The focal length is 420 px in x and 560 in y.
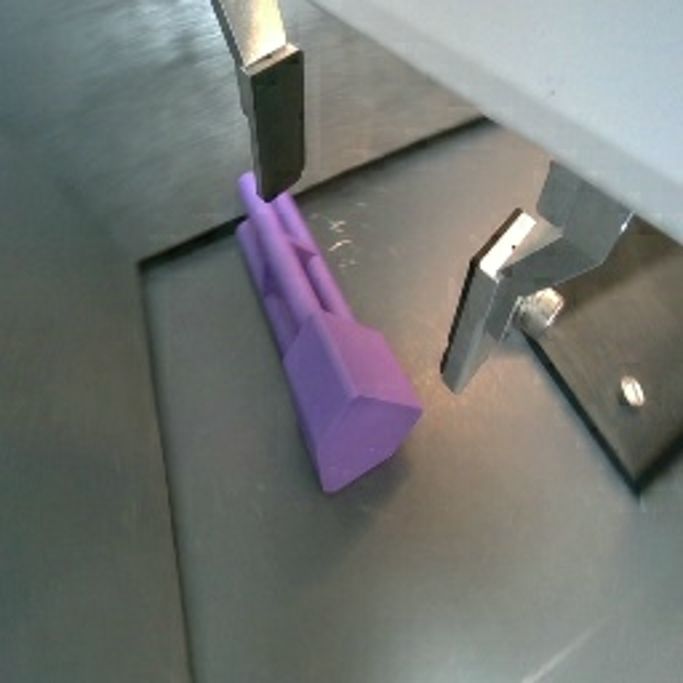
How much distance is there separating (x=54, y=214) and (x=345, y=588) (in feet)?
0.744

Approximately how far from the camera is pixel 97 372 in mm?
209

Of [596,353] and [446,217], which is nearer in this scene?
[596,353]

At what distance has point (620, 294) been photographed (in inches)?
9.57

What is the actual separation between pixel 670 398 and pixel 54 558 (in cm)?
28.4

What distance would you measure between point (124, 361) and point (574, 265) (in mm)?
215

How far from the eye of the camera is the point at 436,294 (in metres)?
0.261

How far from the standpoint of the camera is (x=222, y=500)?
0.683 feet

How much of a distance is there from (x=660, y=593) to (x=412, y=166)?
0.805 ft

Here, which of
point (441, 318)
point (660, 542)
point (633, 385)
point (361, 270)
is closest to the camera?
point (660, 542)

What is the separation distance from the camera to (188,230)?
283mm

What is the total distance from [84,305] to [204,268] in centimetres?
7.9

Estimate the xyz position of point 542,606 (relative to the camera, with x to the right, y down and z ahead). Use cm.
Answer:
(9.0, 8.5, 17.8)

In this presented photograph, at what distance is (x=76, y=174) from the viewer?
0.865 ft

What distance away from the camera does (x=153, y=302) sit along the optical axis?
27.1 cm

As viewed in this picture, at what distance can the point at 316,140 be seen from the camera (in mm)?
299

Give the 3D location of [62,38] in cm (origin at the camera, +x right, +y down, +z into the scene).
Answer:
(-16.8, -14.2, 25.6)

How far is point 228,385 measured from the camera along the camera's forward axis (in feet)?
0.784

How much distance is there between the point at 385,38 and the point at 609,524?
0.640 feet

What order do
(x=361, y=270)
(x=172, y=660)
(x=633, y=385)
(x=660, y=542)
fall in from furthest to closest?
(x=361, y=270), (x=633, y=385), (x=660, y=542), (x=172, y=660)

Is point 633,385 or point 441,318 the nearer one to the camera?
point 633,385

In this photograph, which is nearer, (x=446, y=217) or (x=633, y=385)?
(x=633, y=385)

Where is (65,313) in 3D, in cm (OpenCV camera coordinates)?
(-13.8, -1.2, 21.3)
